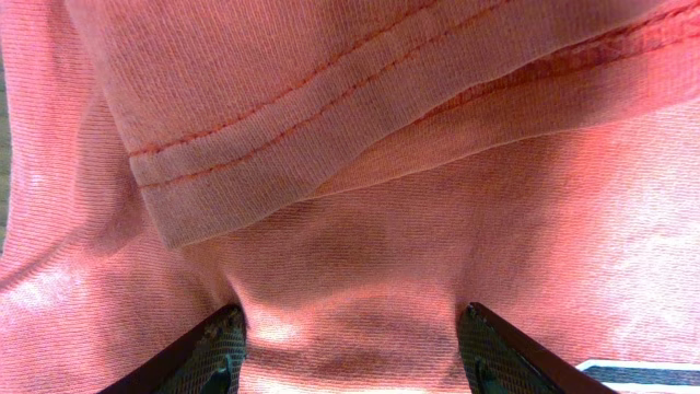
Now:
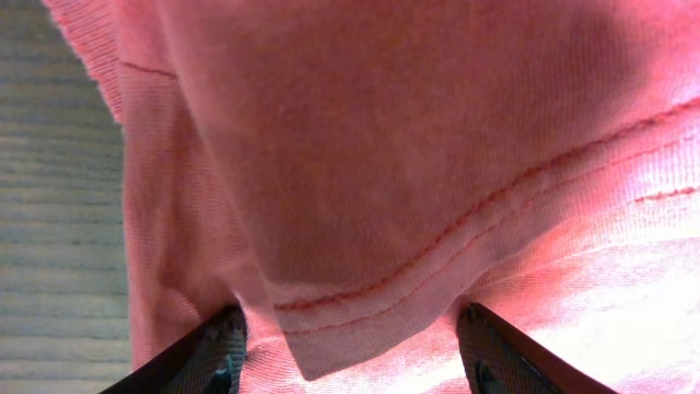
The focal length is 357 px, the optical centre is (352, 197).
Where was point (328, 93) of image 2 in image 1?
out of view
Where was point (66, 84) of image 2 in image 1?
out of view
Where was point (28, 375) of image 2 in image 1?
out of view
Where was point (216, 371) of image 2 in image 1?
on the gripper
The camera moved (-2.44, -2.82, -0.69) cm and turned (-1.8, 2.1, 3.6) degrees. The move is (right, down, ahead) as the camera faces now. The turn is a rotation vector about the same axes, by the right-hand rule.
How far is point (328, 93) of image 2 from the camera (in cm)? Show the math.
Match in image 1: out of view, so can't triangulate
Estimated depth ≈ 7.2 cm
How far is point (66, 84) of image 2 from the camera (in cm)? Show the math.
Match in image 1: out of view, so can't triangulate
Estimated depth ≈ 7.4 cm
